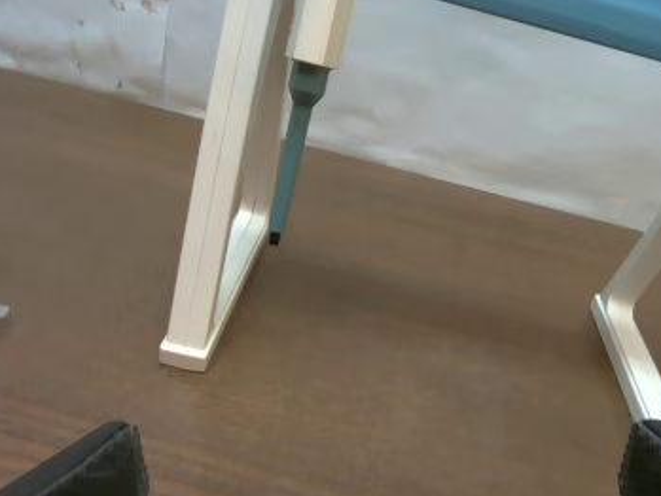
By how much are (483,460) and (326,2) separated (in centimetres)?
24.2

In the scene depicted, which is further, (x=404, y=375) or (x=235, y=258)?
(x=235, y=258)

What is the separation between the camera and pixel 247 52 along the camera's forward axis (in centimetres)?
28.7

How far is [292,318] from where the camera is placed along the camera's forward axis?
39.6cm

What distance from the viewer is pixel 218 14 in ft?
1.893

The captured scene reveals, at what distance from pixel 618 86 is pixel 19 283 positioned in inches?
20.33

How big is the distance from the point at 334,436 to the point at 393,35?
0.385 metres

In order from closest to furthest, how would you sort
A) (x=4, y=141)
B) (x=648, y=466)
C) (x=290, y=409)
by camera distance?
1. (x=648, y=466)
2. (x=290, y=409)
3. (x=4, y=141)

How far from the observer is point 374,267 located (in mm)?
462

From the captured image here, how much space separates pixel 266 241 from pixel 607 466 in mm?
270

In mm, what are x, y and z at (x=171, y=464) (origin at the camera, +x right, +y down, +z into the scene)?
(-72, 100, 293)

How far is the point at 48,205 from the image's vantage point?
1.471ft

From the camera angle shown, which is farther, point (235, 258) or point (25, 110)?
point (25, 110)

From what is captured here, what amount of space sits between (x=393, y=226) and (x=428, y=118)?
0.455ft

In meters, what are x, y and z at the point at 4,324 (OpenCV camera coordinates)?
(-0.173, 0.041, 0.346)

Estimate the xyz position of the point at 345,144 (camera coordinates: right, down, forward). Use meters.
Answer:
(0.017, -0.103, 0.621)

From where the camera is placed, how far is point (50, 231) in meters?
0.423

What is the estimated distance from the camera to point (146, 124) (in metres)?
0.588

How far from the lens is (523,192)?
2.029 feet

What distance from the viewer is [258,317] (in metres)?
0.392

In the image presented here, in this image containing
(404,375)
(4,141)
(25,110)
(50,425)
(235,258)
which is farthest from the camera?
(25,110)

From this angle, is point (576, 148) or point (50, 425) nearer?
point (50, 425)

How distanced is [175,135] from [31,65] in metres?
0.172
